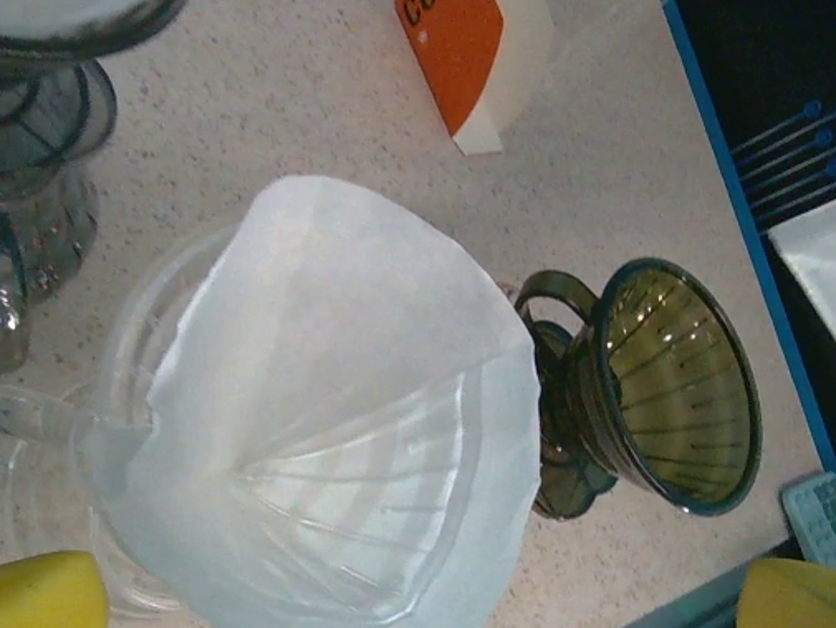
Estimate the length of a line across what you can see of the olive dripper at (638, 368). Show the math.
True size ≈ 8.9 cm
Endpoints: (628, 262), (651, 490)
Size in pixels = √((651 - 628)² + (490 - 262)²) = 229 px
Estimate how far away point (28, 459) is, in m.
0.26
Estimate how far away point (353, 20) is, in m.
0.45
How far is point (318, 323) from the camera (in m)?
0.18
